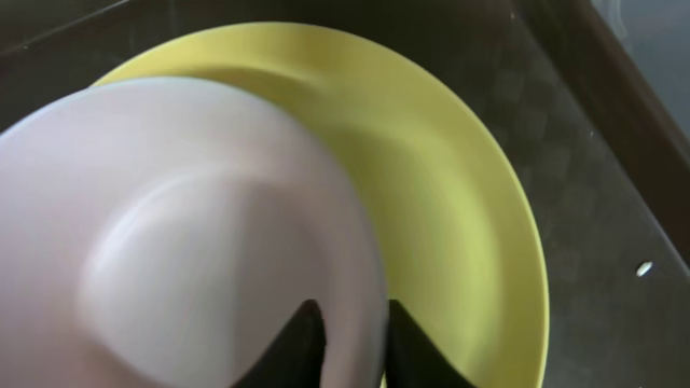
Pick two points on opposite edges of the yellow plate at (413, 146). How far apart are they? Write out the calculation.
Real size ≈ 15.4 cm
Opposite edges: (203, 31), (547, 304)
Size in the image = √((547 - 203)² + (304 - 31)²) = 439 px
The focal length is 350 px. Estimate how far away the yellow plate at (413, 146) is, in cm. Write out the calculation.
Distance from the camera = focal length × real size / size in the image = 350 × 15.4 / 439 = 12.3 cm
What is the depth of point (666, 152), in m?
0.125
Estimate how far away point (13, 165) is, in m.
0.095
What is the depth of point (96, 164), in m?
0.104
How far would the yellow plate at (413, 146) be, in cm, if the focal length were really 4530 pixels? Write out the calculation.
Distance from the camera = focal length × real size / size in the image = 4530 × 15.4 / 439 = 158.9 cm
